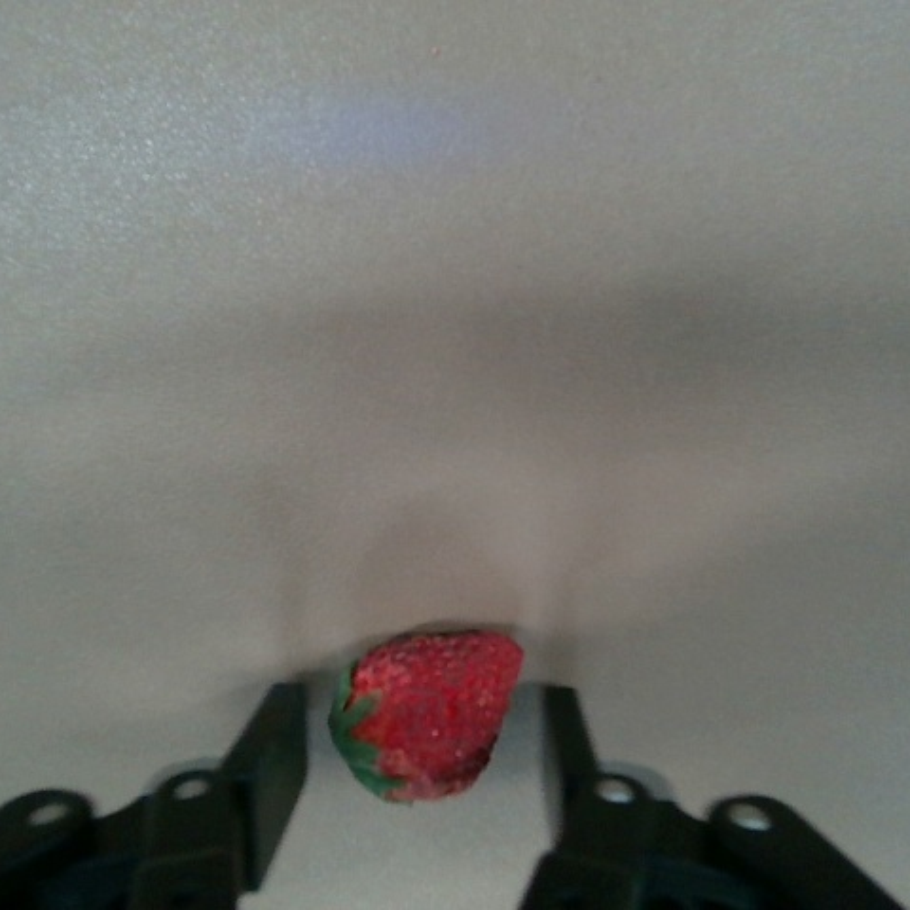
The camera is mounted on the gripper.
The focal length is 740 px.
gripper aperture needed for the strawberry at (427,713)?
A. 3.5 centimeters
B. 5.7 centimeters
C. 9.4 centimeters
Answer: A
How far from the camera would you say the strawberry at (427,713) is?
A. 13.8 centimeters
B. 8.1 centimeters
C. 4.8 centimeters
D. 2.8 centimeters
Answer: A
